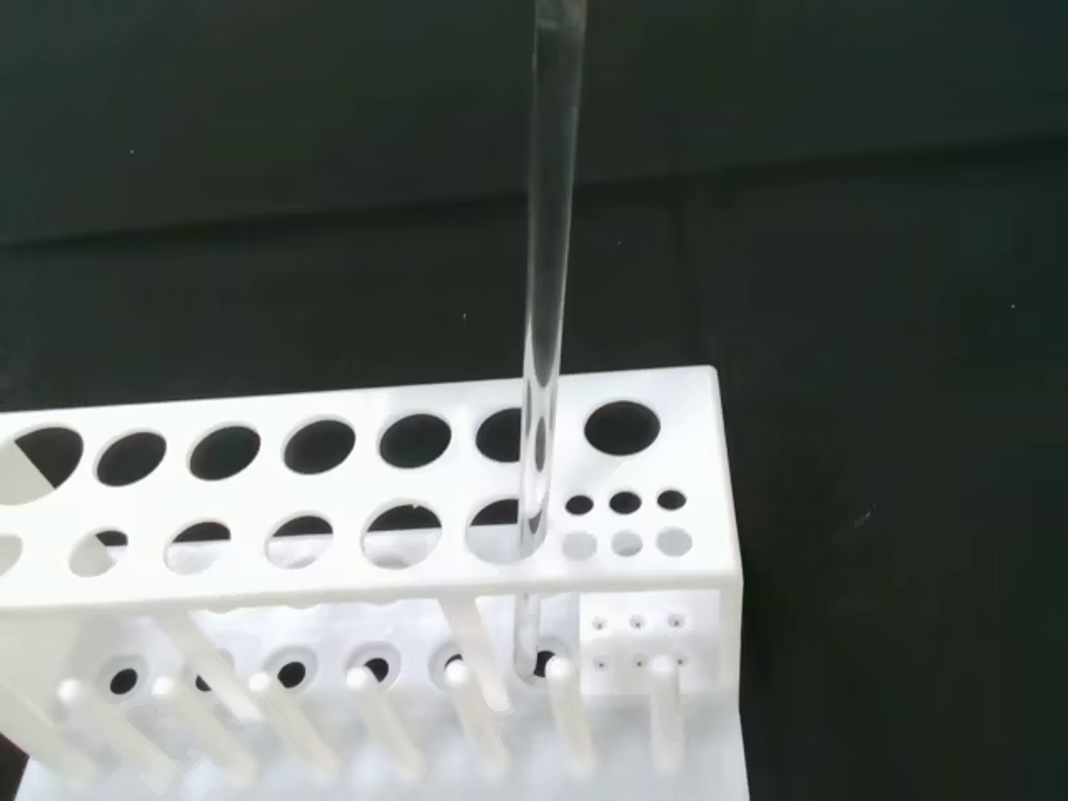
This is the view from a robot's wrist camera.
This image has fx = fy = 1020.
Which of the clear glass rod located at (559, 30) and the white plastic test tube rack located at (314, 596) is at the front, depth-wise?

The clear glass rod

